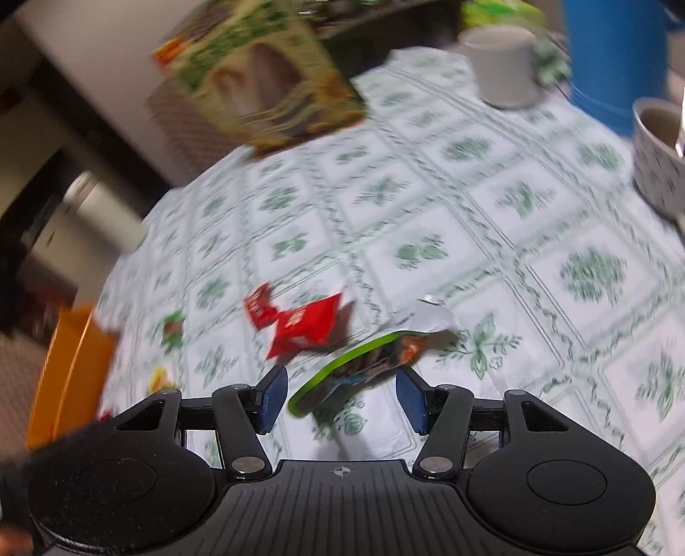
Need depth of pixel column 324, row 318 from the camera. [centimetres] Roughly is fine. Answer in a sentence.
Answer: The camera is 21 centimeters from pixel column 324, row 318.
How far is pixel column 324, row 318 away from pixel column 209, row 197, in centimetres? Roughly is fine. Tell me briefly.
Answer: Just about 36 centimeters.
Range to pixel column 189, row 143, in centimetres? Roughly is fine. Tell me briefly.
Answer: Depth: 95 centimeters.
